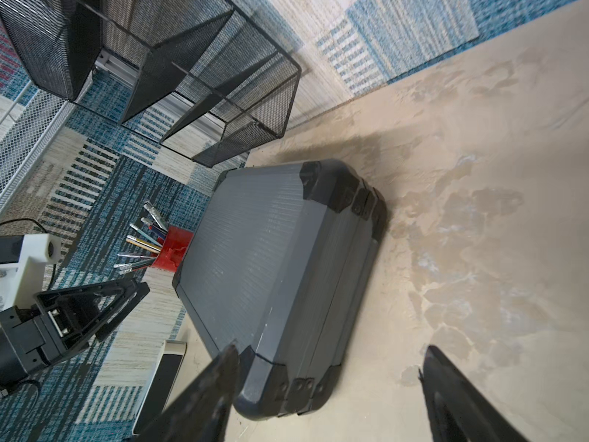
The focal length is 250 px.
**Question:** If we only count the gripper's forward direction, how far is the grey case located at [256, 249] from the fingertips?
[a] 5 centimetres [b] 9 centimetres [c] 16 centimetres
**Answer:** c

**Question:** Determine whether the grey case located at [256, 249] is positioned to the right of the gripper in the frame.
[a] No [b] Yes
**Answer:** a

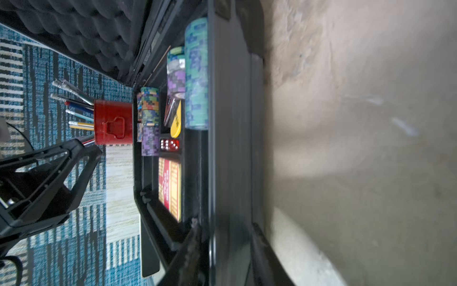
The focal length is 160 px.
**Question:** If we only count the gripper's forward direction, how far is the red pen cup from the fingertips?
[a] 5 centimetres [b] 24 centimetres [c] 11 centimetres
**Answer:** b

**Question:** Determine whether the red pen cup is positioned to the right of the gripper in the frame.
[a] Yes [b] No
**Answer:** b

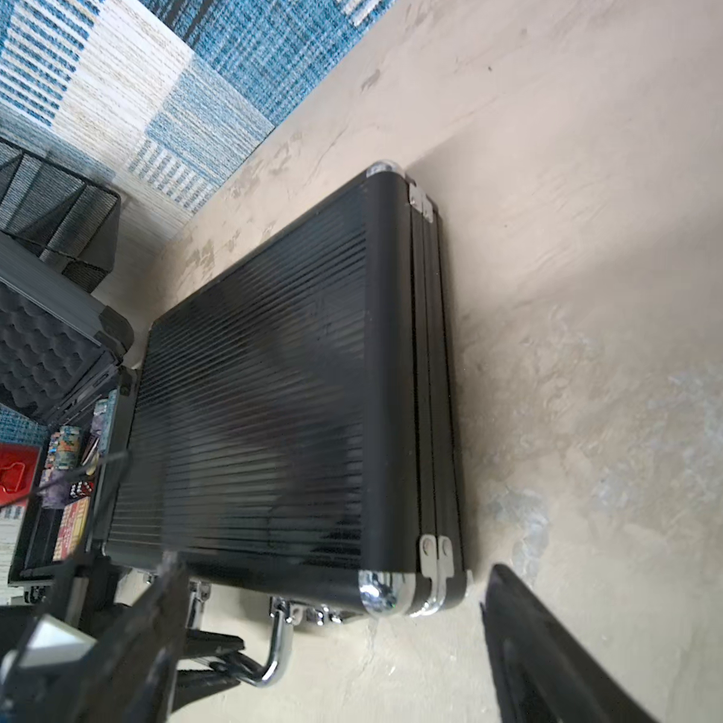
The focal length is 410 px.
**Question:** If we only count the gripper's forward direction, how far is the black case located at [252, 388] from the fingertips?
[a] 16 centimetres [b] 32 centimetres [c] 8 centimetres [d] 4 centimetres
**Answer:** a

**Question:** Determine whether the black case located at [252, 388] is positioned to the right of the gripper in the frame.
[a] Yes [b] No
**Answer:** b

